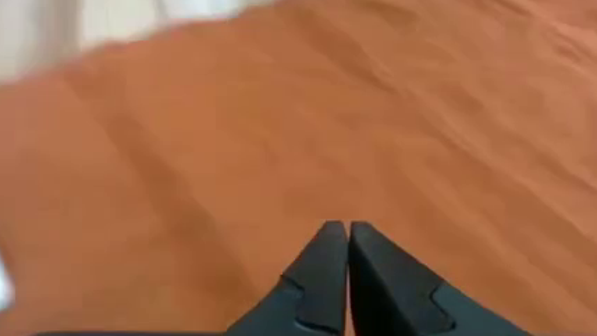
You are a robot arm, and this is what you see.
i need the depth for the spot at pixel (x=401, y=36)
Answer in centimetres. About 26.0 cm from the camera.
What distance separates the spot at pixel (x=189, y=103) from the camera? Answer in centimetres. Roughly 21.3 cm.
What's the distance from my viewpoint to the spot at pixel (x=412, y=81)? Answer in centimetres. About 23.0 cm from the camera.
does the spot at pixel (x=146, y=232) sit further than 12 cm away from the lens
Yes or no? yes
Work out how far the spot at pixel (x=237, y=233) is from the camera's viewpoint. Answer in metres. Roughly 0.165 m.
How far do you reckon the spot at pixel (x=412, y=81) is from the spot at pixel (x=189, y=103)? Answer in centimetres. Close to 11.2 cm.
